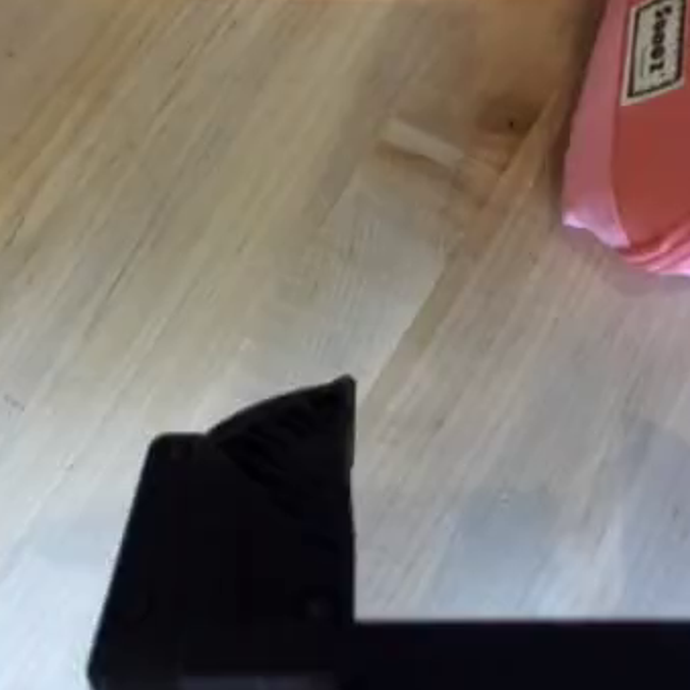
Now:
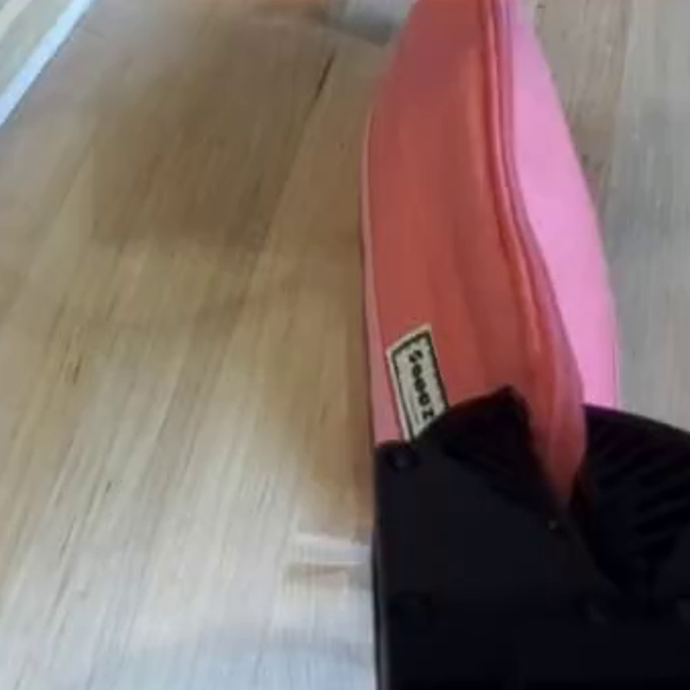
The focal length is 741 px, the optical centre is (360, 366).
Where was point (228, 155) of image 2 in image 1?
out of view
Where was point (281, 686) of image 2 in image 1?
[344, 235]
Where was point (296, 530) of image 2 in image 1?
[395, 115]
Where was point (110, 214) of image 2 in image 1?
out of view
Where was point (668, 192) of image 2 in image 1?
out of view
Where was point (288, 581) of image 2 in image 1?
[375, 154]
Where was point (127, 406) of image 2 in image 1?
out of view
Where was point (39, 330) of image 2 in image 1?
out of view
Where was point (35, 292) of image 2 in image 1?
out of view
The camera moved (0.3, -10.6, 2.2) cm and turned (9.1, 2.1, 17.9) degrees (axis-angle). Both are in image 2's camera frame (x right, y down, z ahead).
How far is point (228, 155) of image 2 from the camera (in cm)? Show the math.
In image 1: out of view, so can't triangulate
Depth by eye ~ 33.2 cm
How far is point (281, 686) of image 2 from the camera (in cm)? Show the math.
In image 1: (344, 235)
Lens distortion: small
Corrected for the turn = (344, 235) rotated by (-9.1, -2.1, -17.9) degrees = (297, 367)
Shift in y = 367 - 686 = -319 px
Pixels from centre = 367 - 366 = 1 px
Depth = (focal length * move down - pixels from centre * move ahead) / shift = (741 * (-10.6) - 1 * 2.2) / (-319) = (-7854.6 - 2.2) / (-319) = -7856.8 / (-319) = 24.6 cm
